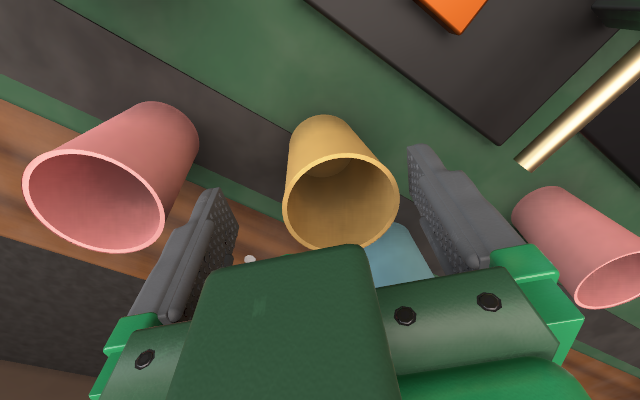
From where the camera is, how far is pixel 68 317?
1.48 m

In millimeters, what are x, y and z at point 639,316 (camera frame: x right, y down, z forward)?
(407, 148, 383)

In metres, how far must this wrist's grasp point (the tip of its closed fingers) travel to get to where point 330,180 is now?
0.07

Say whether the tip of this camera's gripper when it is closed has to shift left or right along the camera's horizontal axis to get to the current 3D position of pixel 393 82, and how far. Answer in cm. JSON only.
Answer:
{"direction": "right", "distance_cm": 5.0}

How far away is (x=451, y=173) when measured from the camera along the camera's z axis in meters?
0.12

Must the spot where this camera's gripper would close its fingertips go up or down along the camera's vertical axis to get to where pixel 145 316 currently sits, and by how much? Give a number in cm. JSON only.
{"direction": "down", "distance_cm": 4.1}

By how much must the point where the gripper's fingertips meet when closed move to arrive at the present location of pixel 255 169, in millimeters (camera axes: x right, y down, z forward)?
(-47, -17, 68)

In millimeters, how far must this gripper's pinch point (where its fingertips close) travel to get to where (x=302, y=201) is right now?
34

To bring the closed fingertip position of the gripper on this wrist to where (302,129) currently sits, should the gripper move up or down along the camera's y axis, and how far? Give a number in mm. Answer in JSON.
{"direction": "up", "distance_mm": 40}

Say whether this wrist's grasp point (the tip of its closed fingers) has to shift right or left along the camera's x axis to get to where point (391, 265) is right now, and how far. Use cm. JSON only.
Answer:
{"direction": "right", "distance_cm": 5.4}

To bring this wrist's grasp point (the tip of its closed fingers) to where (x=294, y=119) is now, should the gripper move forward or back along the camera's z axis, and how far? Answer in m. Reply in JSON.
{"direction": "forward", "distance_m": 0.050}

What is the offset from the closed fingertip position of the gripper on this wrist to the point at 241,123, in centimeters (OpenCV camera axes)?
(-5.2, -4.7, 4.8)

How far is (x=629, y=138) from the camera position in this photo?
22.3 centimetres

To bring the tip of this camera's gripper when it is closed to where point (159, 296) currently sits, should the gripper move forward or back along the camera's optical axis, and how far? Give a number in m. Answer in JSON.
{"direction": "back", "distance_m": 0.059}

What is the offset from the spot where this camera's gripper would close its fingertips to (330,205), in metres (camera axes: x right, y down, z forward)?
(0.009, 0.009, 0.041)

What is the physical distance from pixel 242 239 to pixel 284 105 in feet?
0.46

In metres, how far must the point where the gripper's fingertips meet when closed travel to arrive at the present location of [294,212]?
0.02

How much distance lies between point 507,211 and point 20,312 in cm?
205.0

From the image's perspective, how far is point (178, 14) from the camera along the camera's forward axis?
0.17 metres

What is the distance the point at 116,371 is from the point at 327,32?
0.18 metres
